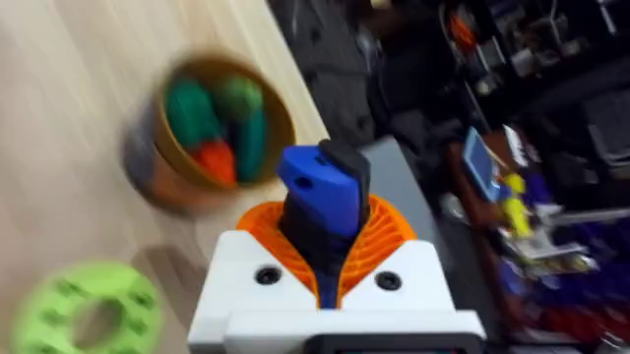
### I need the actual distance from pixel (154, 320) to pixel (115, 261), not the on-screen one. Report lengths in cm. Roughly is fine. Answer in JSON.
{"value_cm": 6}

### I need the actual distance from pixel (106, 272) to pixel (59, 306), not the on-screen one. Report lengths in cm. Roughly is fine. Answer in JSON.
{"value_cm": 3}

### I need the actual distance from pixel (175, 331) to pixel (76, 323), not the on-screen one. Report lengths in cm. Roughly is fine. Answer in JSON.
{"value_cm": 8}

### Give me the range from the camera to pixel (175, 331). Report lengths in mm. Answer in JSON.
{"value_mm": 302}

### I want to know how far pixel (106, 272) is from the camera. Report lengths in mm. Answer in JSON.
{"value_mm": 263}

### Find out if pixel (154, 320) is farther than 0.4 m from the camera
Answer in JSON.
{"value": false}

